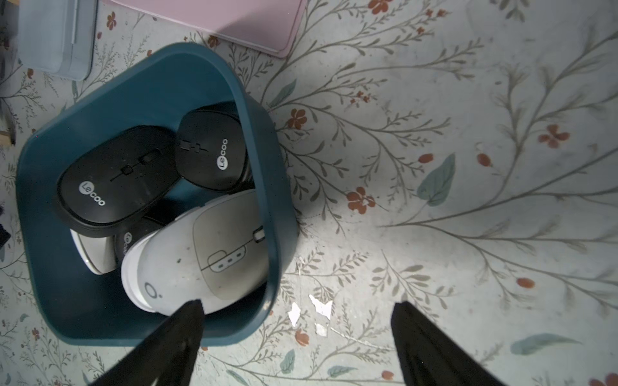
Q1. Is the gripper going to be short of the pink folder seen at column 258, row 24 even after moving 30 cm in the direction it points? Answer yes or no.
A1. No

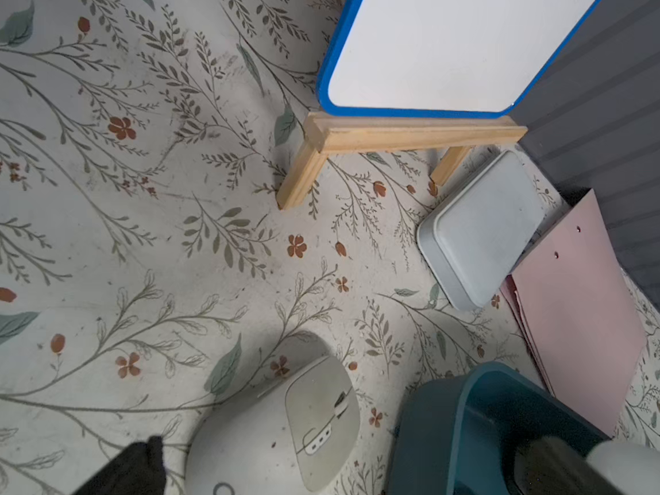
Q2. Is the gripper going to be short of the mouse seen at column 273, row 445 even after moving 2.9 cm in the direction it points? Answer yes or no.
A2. Yes

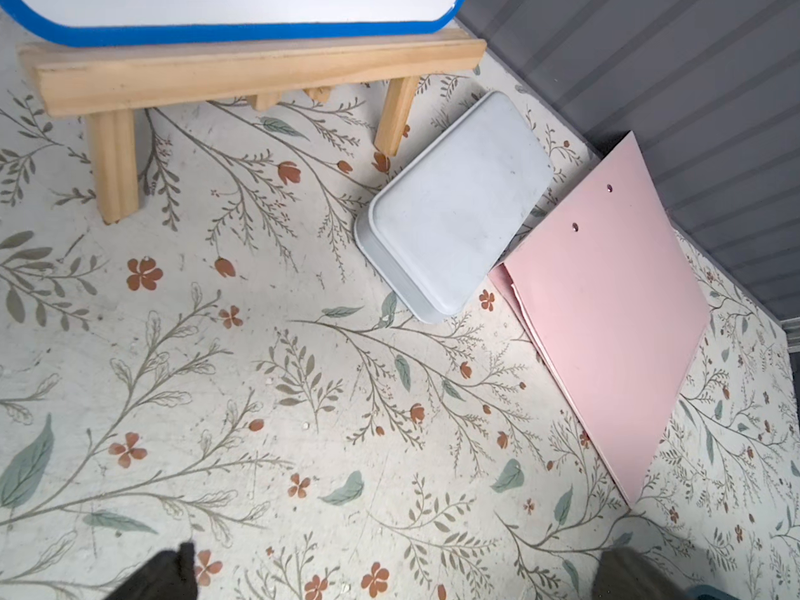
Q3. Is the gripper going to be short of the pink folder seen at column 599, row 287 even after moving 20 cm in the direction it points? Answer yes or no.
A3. Yes

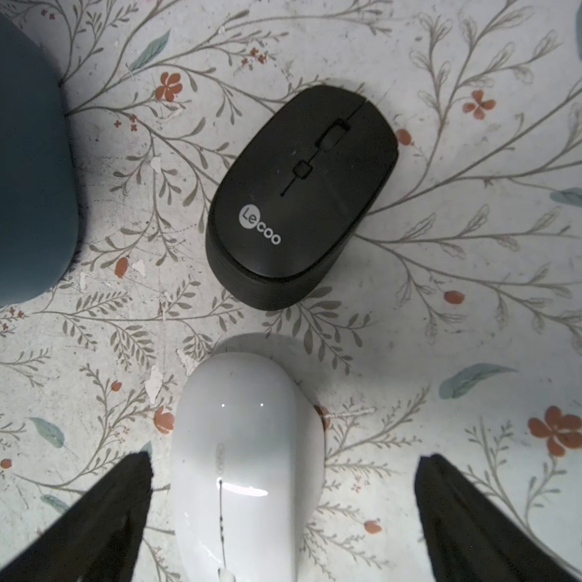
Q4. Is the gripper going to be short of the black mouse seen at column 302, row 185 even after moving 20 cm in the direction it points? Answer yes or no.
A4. No

